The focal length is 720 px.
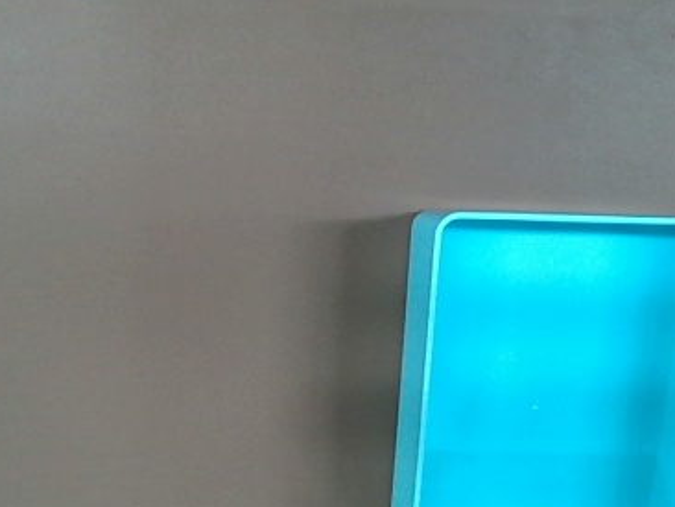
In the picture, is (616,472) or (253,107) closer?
(253,107)

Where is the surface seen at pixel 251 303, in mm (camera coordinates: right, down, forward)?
(-66, 38, 537)

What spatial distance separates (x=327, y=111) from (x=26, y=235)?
23.6 centimetres

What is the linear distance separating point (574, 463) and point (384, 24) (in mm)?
381

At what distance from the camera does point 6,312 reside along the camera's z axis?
0.512m

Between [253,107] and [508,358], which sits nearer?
[253,107]

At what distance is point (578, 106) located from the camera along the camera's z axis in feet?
1.800

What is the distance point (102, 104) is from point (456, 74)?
0.255 metres

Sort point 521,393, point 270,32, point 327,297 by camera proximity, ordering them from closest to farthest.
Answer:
point 270,32, point 327,297, point 521,393

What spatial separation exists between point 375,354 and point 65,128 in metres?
0.285

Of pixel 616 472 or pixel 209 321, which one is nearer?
pixel 209 321

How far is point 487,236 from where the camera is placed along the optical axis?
1.825 ft

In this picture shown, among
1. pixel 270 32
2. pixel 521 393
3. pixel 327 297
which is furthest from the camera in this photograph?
pixel 521 393

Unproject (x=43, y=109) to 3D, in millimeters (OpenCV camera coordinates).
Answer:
(-208, -102, 494)

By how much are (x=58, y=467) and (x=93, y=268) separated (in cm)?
16.3

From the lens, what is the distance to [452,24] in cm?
52.6

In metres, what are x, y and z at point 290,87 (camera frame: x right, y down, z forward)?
(-0.034, -0.118, 0.517)

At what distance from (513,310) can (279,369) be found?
0.188 m

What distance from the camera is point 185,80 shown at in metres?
0.505

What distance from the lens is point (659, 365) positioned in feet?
1.948

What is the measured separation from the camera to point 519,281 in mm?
565

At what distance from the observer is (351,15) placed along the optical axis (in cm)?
51.5

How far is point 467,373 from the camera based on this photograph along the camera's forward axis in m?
0.572
